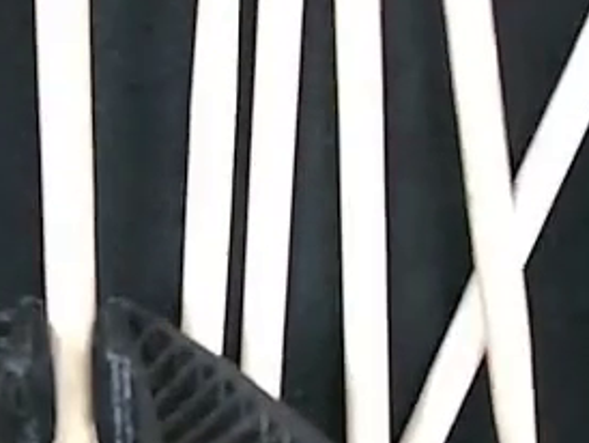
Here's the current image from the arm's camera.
Operator: From where the camera stands, is point (559, 134) or the chopstick @ (61, 22) closer?
Robot: chopstick @ (61, 22)
Operator: For this image, determine the depth of point (170, 394). Use inches.
Robot: 4.4
Operator: What's the depth of point (456, 179) in this frame in inches?
Robot: 5.8
Operator: Now find how far point (20, 293) is from point (379, 220). Use inches.
Robot: 2.1
